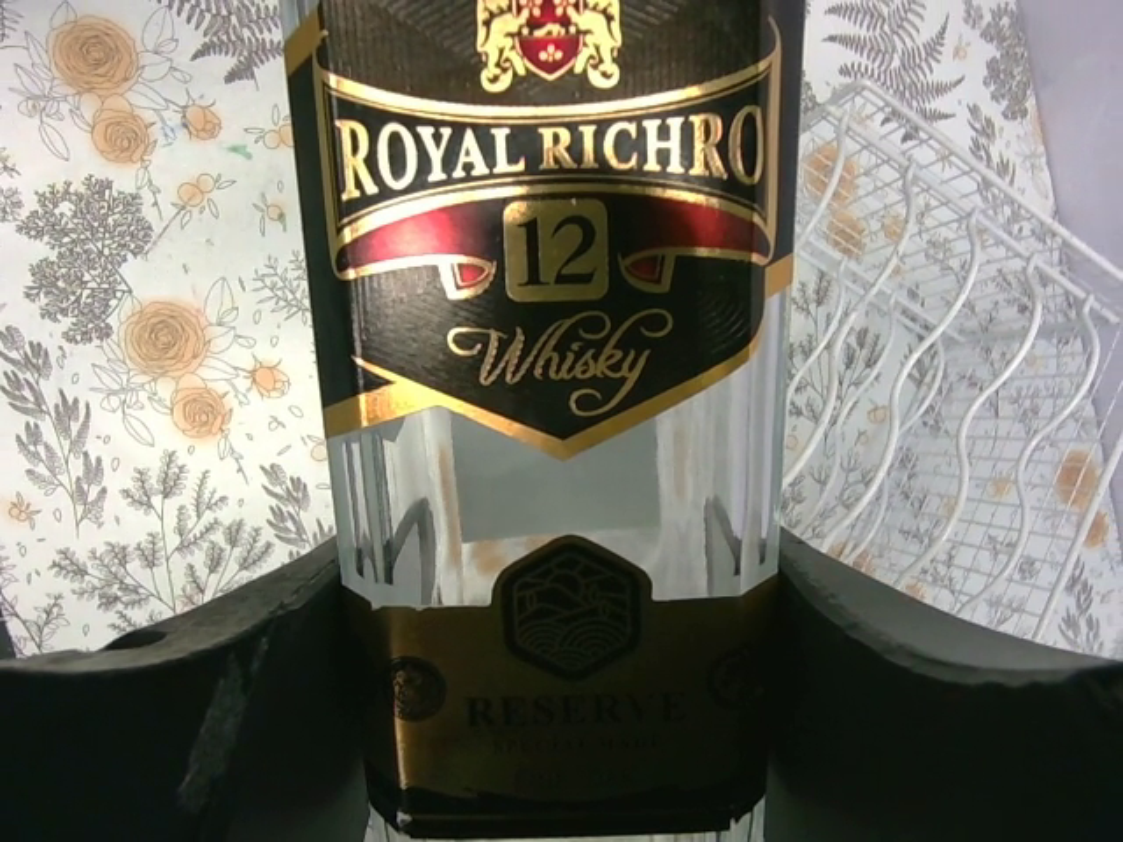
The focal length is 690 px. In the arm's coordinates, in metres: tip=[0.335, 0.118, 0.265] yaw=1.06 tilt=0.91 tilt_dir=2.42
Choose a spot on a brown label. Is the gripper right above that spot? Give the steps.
Brown label: pixel (579, 693)
Where the gripper would land: (560, 517)
Gap right in the image ≈ -0.013 m (measured in the arm's xy plane; from this camera angle, the point appears right of the landing spot)
Gap up in the image ≈ -0.016 m
Image right, in the arm's axes = (cos(yaw), sin(yaw)) = (cos(1.06), sin(1.06)) = (0.489, 0.872)
Image up, in the arm's axes = (-sin(yaw), cos(yaw)) = (-0.872, 0.489)
Move = gap right * image right + gap up * image up = -0.013 * (0.489, 0.872) + (-0.016) * (-0.872, 0.489) = (0.008, -0.019) m
Goal = tip + move = (0.335, 0.118) + (0.008, -0.019) = (0.343, 0.099) m
Distance to move = sqrt(0.008^2 + (-0.019)^2) = 0.021 m
Lined up (within 0.02 m)? 0.021 >= 0.02, so no
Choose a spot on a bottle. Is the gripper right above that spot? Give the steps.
Bottle: pixel (548, 185)
Where the gripper would land: (560, 517)
Gap right in the image ≈ -0.018 m
Gap up in the image ≈ 0.047 m
Image right, in the arm's axes = (cos(yaw), sin(yaw)) = (cos(1.06), sin(1.06)) = (0.489, 0.872)
Image up, in the arm's axes = (-sin(yaw), cos(yaw)) = (-0.872, 0.489)
Move = gap right * image right + gap up * image up = -0.018 * (0.489, 0.872) + 0.047 * (-0.872, 0.489) = (-0.050, 0.007) m
Goal = tip + move = (0.335, 0.118) + (-0.050, 0.007) = (0.285, 0.125) m
Distance to move = sqrt((-0.050)^2 + 0.007^2) = 0.050 m
Lined up (within 0.02 m)? 0.050 >= 0.02, so no
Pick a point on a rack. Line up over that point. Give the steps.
Rack: pixel (953, 448)
Where the gripper would land: (560, 517)
Gap right in the image ≈ 0.348 m
Gap up in the image ≈ 0.009 m
Image right, in the arm's axes = (cos(yaw), sin(yaw)) = (cos(1.06), sin(1.06)) = (0.489, 0.872)
Image up, in the arm's axes = (-sin(yaw), cos(yaw)) = (-0.872, 0.489)
Move = gap right * image right + gap up * image up = 0.348 * (0.489, 0.872) + 0.009 * (-0.872, 0.489) = (0.162, 0.308) m
Goal = tip + move = (0.335, 0.118) + (0.162, 0.308) = (0.497, 0.426) m
Distance to move = sqrt(0.162^2 + 0.308^2) = 0.348 m
Lined up already (within 0.02 m)? 0.348 >= 0.02, so no
